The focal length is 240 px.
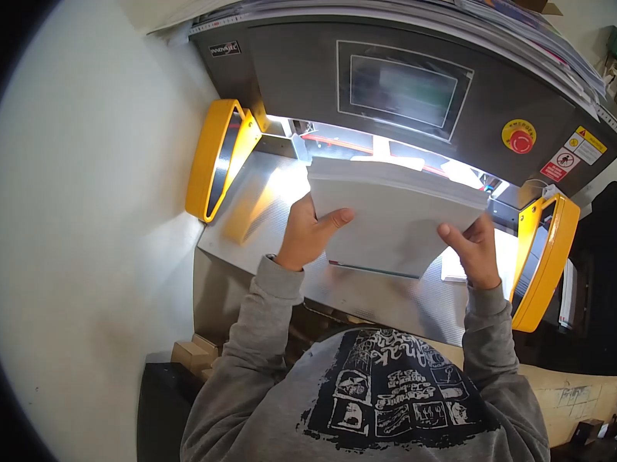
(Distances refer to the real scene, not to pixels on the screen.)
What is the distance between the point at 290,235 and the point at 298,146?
0.38 metres

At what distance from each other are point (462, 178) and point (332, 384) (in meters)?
0.58

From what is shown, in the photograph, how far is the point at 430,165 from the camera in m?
0.57

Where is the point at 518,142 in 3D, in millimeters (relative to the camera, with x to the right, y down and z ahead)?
(292, -130, 220)

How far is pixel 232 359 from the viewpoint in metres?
0.31

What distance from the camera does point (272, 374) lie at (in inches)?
13.51

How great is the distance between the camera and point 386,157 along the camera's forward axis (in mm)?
565

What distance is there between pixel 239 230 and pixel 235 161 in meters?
0.23

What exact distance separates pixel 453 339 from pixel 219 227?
68.4 cm

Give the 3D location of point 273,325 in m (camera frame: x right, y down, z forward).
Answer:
(-0.057, 0.145, 0.347)

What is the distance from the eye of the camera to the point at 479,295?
0.855 feet

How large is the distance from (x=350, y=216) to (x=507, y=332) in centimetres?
30.4

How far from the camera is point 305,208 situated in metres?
0.32

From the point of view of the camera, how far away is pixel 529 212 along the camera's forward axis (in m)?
0.34

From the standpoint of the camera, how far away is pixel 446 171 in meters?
0.55

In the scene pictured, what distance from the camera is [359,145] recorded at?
612 millimetres

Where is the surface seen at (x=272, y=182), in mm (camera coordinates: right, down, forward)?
(-114, -152, 731)

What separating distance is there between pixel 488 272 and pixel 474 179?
0.40m
